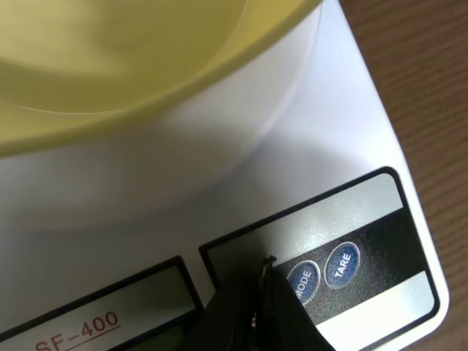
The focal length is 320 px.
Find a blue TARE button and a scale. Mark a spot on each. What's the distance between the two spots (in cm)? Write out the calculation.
Blue TARE button: at (343, 261), depth ≈ 10.1 cm
Scale: at (315, 205), depth ≈ 9.9 cm
Difference in the image plane ≈ 2.1 cm
Depth difference = 10.1 - 9.9 = 0.2 cm
Straight-line distance = sqrt(difference in the image plane^2 + depth difference^2) = sqrt(2.1^2 + 0.2^2) = 2.1 cm
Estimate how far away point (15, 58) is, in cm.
9.3
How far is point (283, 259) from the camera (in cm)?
9.7
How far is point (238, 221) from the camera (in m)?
0.095
